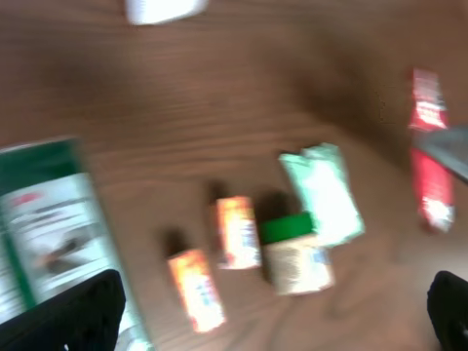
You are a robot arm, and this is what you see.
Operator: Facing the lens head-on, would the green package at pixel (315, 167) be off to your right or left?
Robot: Left.
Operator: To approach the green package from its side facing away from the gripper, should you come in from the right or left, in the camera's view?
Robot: Right.
